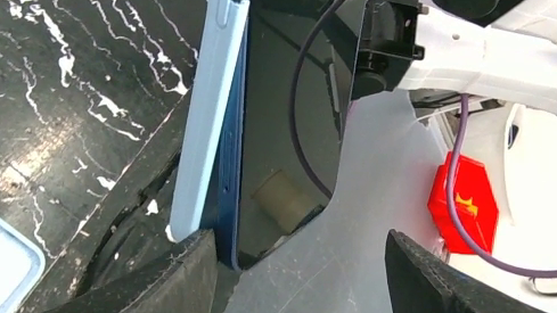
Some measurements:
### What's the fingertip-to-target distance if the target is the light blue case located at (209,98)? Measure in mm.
56 mm

